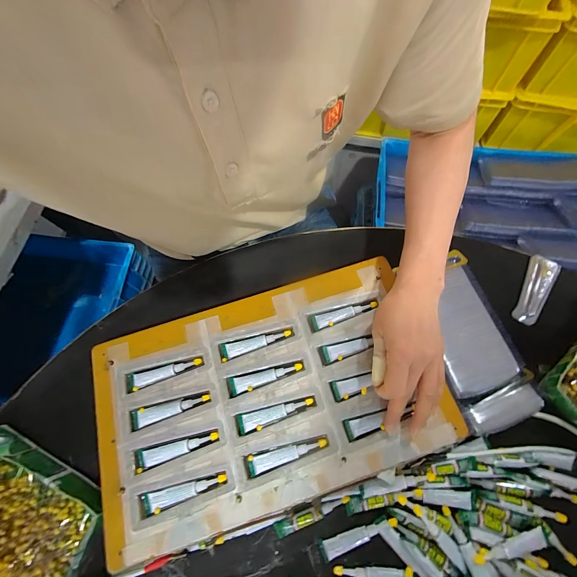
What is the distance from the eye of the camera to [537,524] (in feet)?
0.925

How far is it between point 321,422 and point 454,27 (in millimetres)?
368

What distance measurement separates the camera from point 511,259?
397 millimetres

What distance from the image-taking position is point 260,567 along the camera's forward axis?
29.9cm

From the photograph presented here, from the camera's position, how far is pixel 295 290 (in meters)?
0.360

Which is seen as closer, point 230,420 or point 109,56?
point 109,56

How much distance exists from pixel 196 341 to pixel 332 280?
18.6 cm

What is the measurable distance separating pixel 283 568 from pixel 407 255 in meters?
0.363

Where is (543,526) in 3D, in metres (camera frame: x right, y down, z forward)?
(0.272, 0.253, 0.281)

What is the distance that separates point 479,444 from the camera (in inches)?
12.17

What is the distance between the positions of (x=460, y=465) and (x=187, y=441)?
0.300m

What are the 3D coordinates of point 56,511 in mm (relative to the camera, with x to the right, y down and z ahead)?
(-256, 248, 326)

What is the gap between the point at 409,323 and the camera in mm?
276

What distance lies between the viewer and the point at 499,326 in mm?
341

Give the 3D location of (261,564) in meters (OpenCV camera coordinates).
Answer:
(-0.028, 0.295, 0.301)

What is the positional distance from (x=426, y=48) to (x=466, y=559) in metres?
0.470

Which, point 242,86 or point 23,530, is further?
point 23,530

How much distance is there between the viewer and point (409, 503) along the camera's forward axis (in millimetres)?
294

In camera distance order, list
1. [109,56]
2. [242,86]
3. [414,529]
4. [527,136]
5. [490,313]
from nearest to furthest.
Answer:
1. [109,56]
2. [242,86]
3. [414,529]
4. [490,313]
5. [527,136]

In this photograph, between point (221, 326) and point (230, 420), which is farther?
point (221, 326)

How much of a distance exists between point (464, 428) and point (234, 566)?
0.287 metres

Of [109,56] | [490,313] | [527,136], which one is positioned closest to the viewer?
[109,56]

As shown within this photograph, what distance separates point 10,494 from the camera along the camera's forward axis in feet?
1.093
